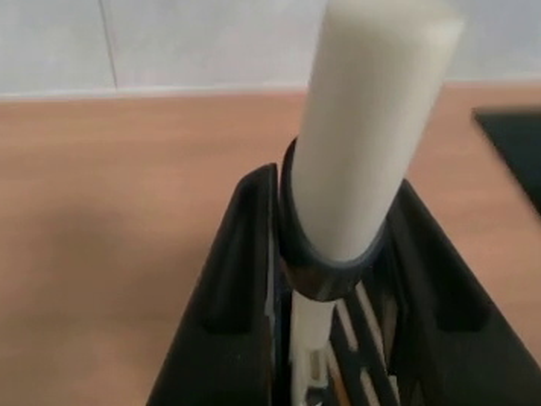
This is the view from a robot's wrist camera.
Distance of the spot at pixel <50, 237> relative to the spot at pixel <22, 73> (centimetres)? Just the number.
26.3
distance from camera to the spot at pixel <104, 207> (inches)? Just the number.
20.9
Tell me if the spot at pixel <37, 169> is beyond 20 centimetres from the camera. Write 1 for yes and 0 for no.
1
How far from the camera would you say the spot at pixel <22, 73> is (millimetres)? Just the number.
635
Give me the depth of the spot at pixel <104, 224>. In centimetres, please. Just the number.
51.6
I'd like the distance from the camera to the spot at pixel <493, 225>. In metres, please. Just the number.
0.597
